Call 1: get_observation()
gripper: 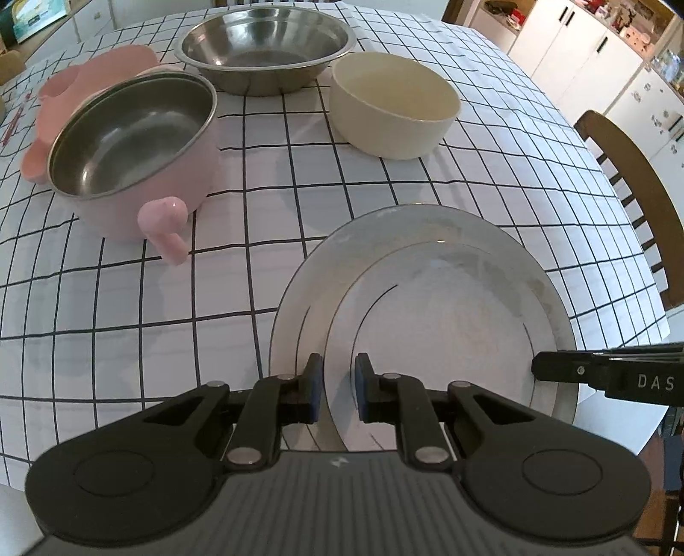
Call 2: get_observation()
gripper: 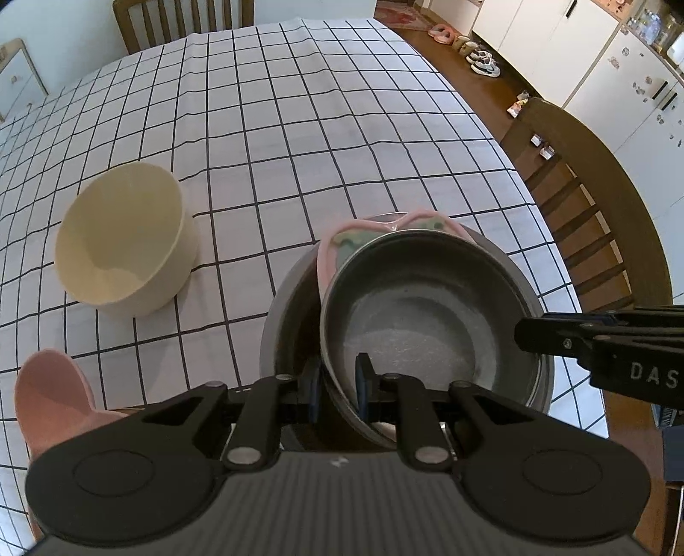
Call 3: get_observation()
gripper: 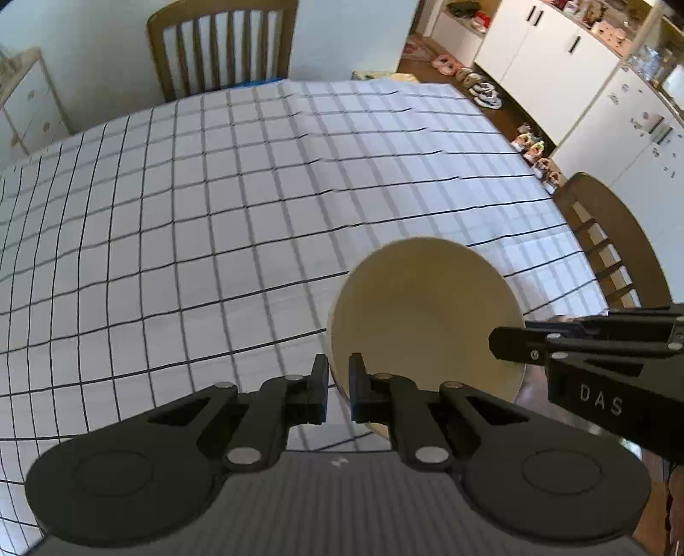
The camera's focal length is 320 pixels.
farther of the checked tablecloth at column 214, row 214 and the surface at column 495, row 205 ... the surface at column 495, row 205
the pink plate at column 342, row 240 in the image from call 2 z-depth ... 0.171 meters
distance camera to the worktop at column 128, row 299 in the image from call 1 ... 0.180 meters
